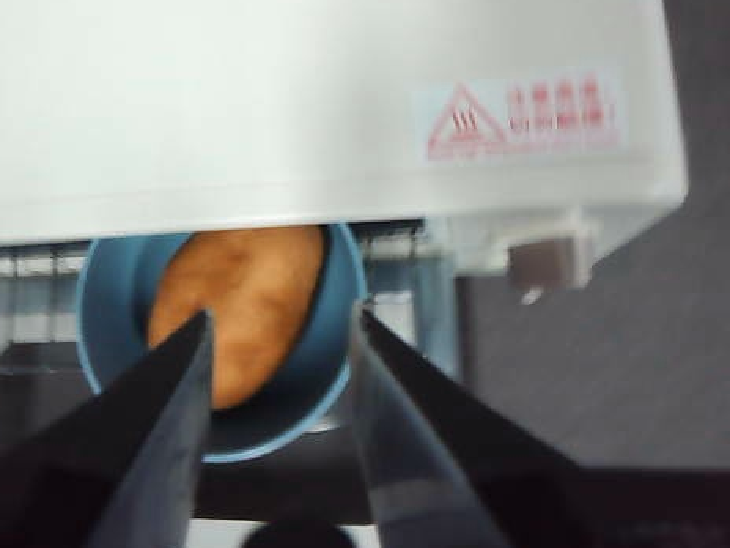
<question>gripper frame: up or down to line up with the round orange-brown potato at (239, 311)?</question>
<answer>Down</answer>
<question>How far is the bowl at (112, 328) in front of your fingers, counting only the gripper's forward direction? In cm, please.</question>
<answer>14.4 centimetres</answer>
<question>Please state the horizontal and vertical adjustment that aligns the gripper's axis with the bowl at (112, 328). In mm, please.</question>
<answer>74 millimetres to the left, 91 millimetres down</answer>
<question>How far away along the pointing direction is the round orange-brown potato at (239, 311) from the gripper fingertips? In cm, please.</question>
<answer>12.1 centimetres</answer>
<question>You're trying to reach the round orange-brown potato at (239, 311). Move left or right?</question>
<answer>Left</answer>
